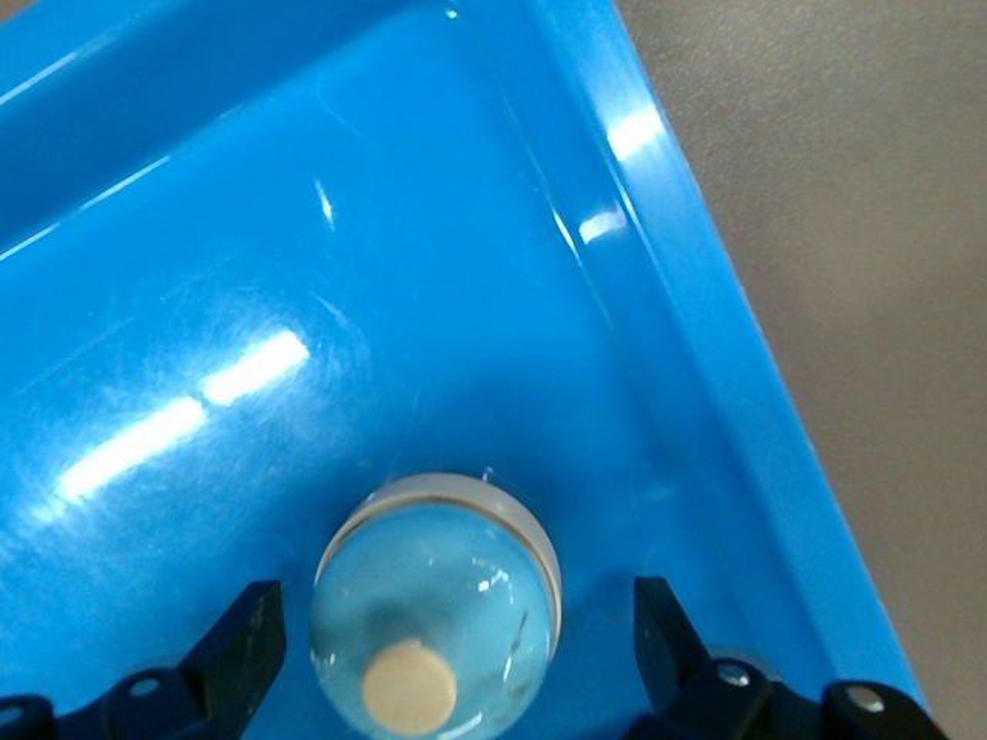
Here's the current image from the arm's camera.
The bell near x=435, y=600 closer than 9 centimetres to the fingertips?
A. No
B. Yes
B.
